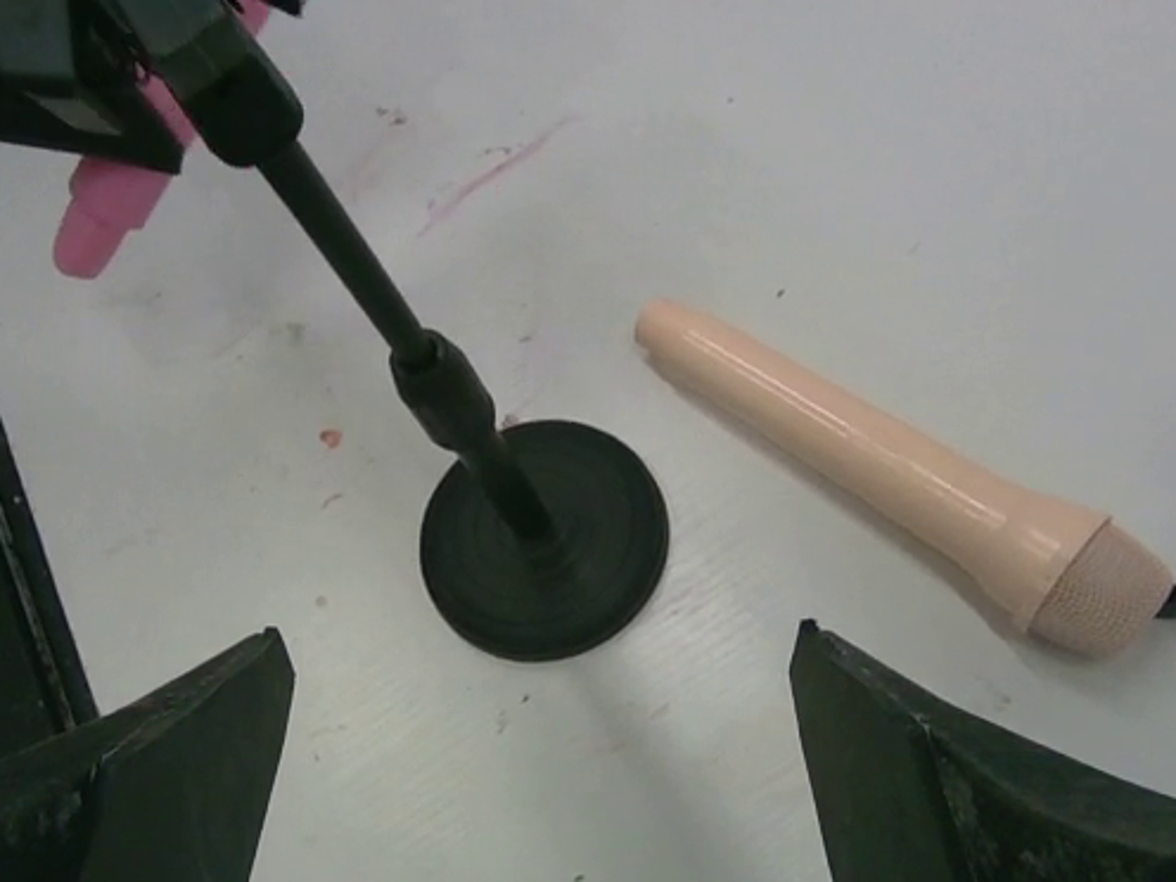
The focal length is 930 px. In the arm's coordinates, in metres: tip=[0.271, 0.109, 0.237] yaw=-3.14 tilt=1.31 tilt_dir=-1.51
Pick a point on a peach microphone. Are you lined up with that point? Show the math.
Peach microphone: pixel (1075, 584)
Going straight down, the gripper lands at: (692, 831)
Error right in the picture ≈ 0.137 m
Error up in the picture ≈ 0.068 m
Picture right, in the arm's axes = (cos(yaw), sin(yaw)) = (cos(-3.14), sin(-3.14)) = (-1.000, -0.002)
Picture up, in the arm's axes = (-sin(yaw), cos(yaw)) = (0.002, -1.000)
Move = error right × picture right + error up × picture up = 0.137 × (-1.000, -0.002) + 0.068 × (0.002, -1.000) = (-0.137, -0.068) m
Goal = tip + move = (0.271, 0.109) + (-0.137, -0.068) = (0.134, 0.041) m
Length of the move = √((-0.137)² + (-0.068)²) = 0.153 m
Lined up (within 0.02 m)? 0.153 ≥ 0.02, so no
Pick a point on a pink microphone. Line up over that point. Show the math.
Pink microphone: pixel (114, 195)
Going straight down, the gripper lands at: (692, 831)
Error right in the picture ≈ -0.208 m
Error up in the picture ≈ 0.240 m
Picture right, in the arm's axes = (cos(yaw), sin(yaw)) = (cos(-3.14), sin(-3.14)) = (-1.000, -0.002)
Picture up, in the arm's axes = (-sin(yaw), cos(yaw)) = (0.002, -1.000)
Move = error right × picture right + error up × picture up = -0.208 × (-1.000, -0.002) + 0.240 × (0.002, -1.000) = (0.208, -0.240) m
Goal = tip + move = (0.271, 0.109) + (0.208, -0.240) = (0.479, -0.131) m
Length of the move = √(0.208² + (-0.240)²) = 0.318 m
Lined up already (within 0.02 m)? 0.318 ≥ 0.02, so no
